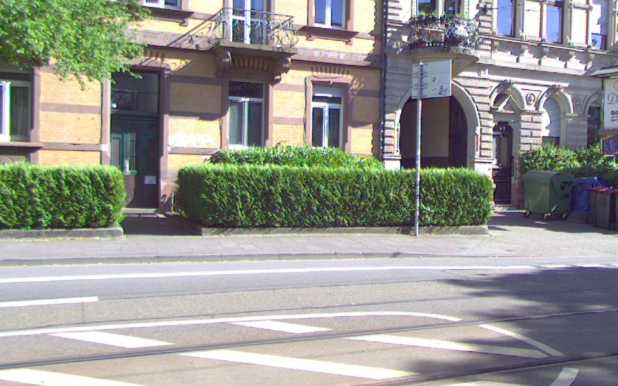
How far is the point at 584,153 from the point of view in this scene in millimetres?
22512

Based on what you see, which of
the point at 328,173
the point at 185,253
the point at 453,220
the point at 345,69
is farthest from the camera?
the point at 345,69

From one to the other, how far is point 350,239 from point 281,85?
26.0 feet

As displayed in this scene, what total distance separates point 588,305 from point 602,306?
16cm

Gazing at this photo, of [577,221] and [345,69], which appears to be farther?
[345,69]

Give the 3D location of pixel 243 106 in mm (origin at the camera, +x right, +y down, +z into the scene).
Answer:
(-1893, -2451, 18807)

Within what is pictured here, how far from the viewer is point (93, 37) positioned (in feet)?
39.5

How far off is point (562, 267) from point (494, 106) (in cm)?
1337

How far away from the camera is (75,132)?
17030 mm

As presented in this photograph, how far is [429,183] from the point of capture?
1429cm

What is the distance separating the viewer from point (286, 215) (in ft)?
44.2

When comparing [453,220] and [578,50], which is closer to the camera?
[453,220]

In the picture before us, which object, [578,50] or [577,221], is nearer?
[577,221]

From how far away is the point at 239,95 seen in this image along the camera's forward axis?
1879 cm

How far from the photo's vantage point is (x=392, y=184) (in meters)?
14.0

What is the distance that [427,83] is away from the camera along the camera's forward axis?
1381 centimetres

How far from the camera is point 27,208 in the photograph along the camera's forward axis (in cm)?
1199

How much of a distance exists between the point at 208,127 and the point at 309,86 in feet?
11.1

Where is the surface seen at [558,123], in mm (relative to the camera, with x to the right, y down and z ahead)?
(9310, -2477, 22974)

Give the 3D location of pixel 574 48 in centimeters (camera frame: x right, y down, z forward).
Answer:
(989, -517, 2294)

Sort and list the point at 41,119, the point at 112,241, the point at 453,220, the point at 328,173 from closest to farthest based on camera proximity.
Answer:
the point at 112,241 → the point at 328,173 → the point at 453,220 → the point at 41,119

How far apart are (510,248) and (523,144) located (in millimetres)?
11211

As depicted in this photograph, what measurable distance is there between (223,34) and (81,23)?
6.40 m
